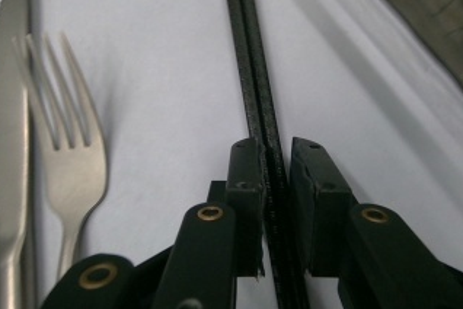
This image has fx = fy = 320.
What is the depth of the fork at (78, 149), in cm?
12.1
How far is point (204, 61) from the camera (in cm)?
12.7
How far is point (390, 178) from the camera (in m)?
0.11
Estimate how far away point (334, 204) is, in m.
0.07
